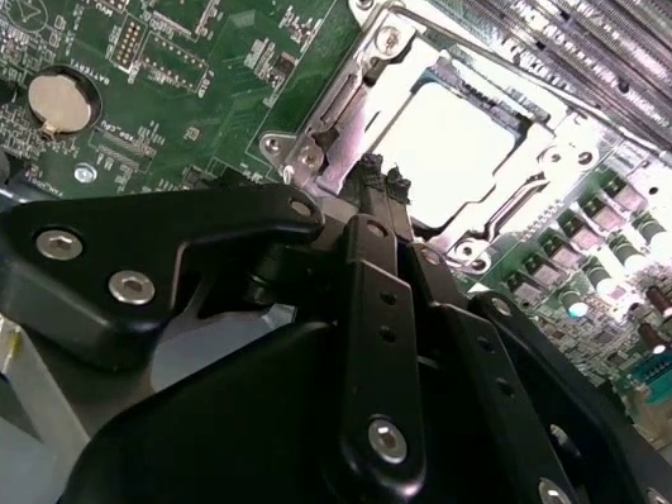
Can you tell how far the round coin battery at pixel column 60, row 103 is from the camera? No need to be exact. Approximately 16 cm
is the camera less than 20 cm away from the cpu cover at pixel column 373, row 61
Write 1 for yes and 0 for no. 1
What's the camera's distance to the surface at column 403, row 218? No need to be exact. Approximately 14 cm
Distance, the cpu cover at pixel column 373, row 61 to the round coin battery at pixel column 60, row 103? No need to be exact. Approximately 10 cm
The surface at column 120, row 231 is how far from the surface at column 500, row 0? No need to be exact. Approximately 12 cm
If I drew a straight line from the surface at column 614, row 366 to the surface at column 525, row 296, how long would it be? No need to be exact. Approximately 7 cm
